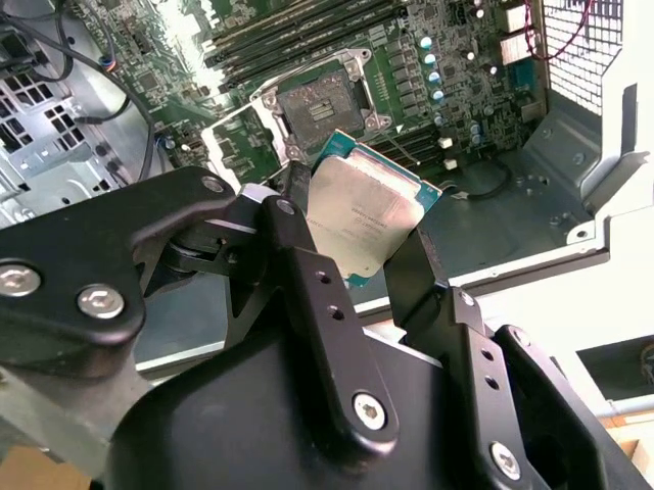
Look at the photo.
Q1. the depth at the surface at x=191, y=61? Tell me briefly.
A1. 316 mm.

Q2. the depth at the surface at x=388, y=360? Tell me briefly.
A2. 85 mm.

Q3. the depth at the surface at x=638, y=142? Tell me briefly.
A3. 208 mm.

